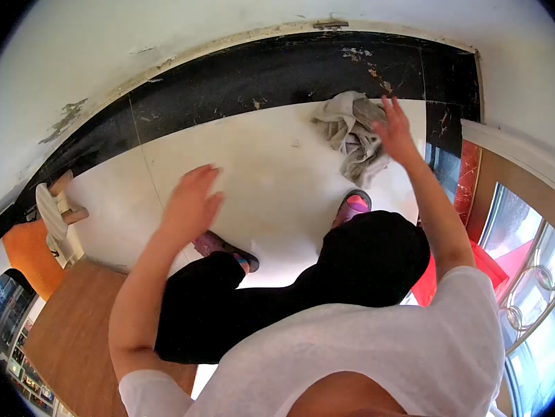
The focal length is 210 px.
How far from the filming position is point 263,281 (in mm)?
603

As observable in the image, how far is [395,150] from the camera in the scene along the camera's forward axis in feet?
1.161

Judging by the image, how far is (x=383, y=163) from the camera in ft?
1.555

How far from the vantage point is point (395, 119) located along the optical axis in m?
0.350

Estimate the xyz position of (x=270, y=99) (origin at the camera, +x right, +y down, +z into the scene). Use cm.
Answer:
(-1.8, -25.7, 45.7)

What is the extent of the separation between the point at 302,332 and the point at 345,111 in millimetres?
413

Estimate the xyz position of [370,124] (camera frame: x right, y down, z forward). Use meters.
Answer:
(0.202, -0.186, 0.409)

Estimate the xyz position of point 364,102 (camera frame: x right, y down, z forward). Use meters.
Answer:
(0.201, -0.249, 0.422)

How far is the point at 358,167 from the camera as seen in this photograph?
0.505 meters

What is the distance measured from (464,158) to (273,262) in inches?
28.34

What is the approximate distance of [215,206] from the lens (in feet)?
1.032

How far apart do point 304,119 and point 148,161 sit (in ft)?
1.531

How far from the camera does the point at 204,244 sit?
2.042 feet

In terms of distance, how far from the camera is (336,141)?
442mm

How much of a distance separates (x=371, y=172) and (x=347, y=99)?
7.50 inches

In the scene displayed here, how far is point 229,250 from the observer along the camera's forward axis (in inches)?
25.12

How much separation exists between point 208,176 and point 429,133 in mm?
556
